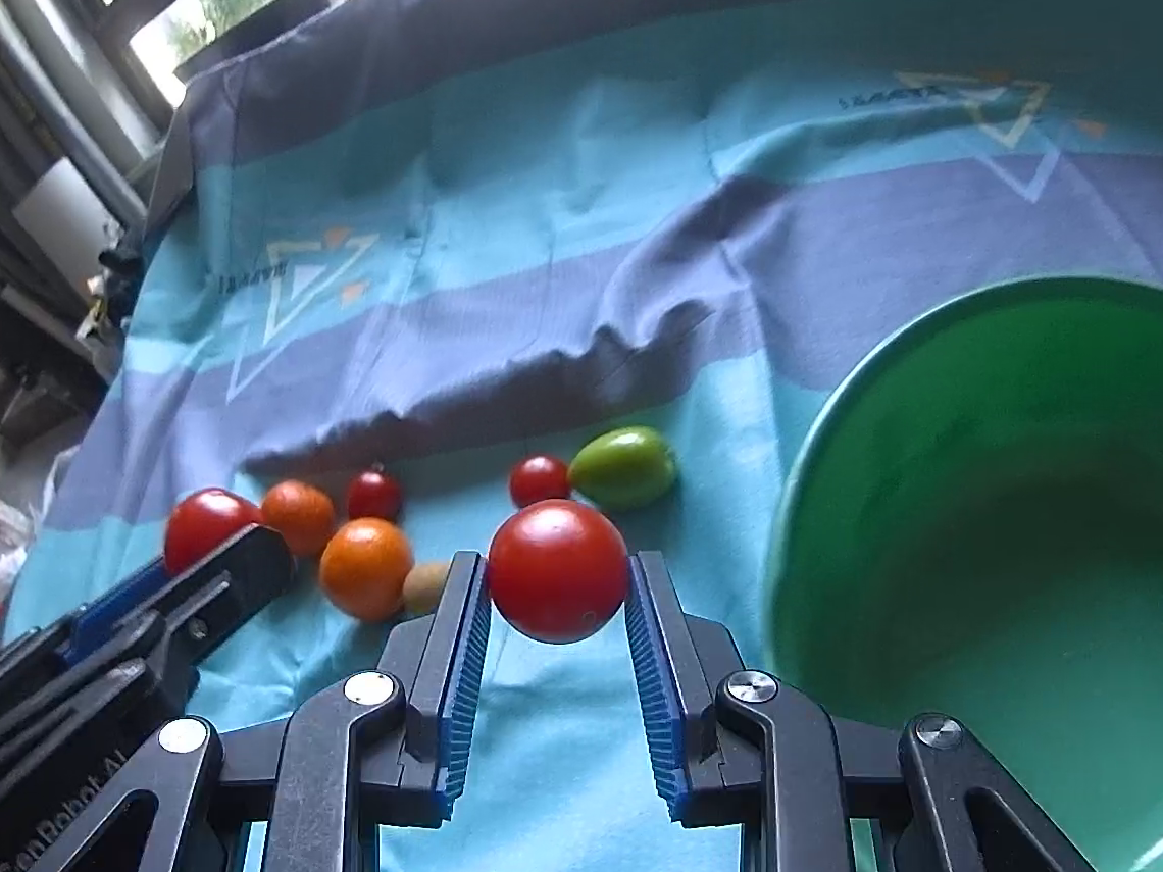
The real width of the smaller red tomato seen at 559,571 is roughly 1.1 in.
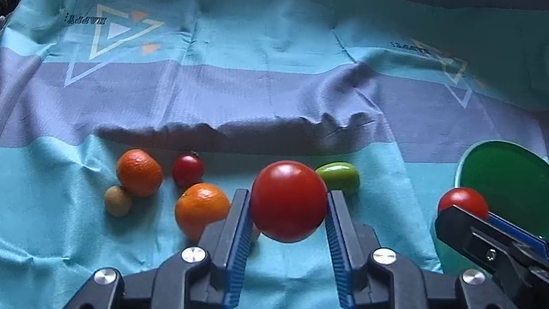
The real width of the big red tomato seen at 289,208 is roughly 1.1 in.
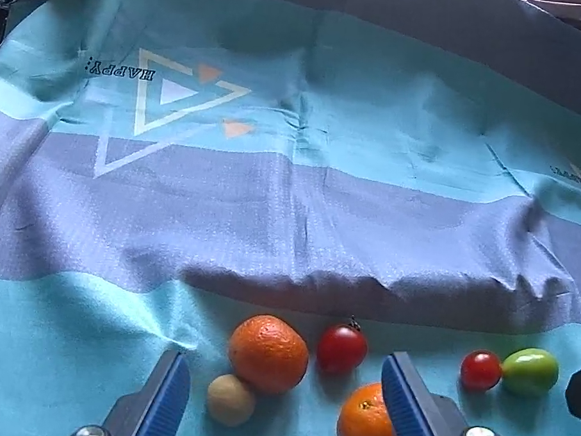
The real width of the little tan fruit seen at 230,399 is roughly 1.1 in.
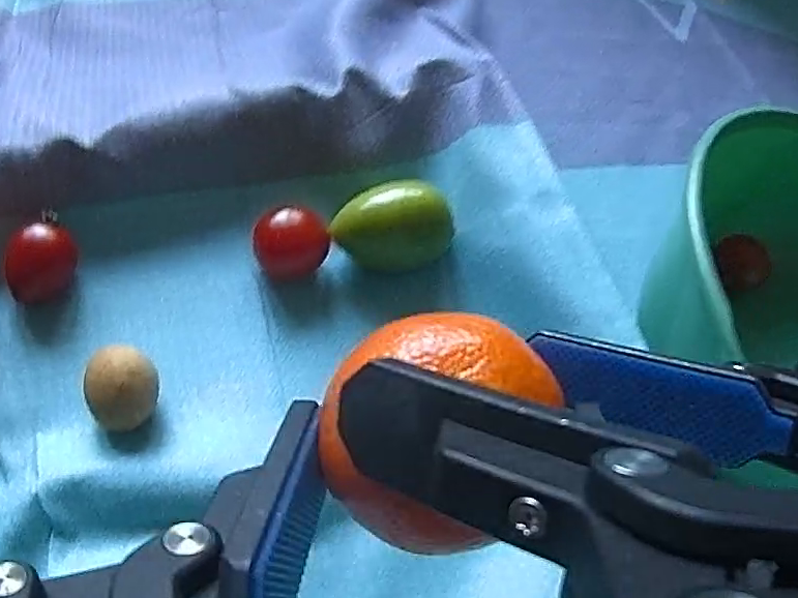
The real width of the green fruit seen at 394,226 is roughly 1.8 in.
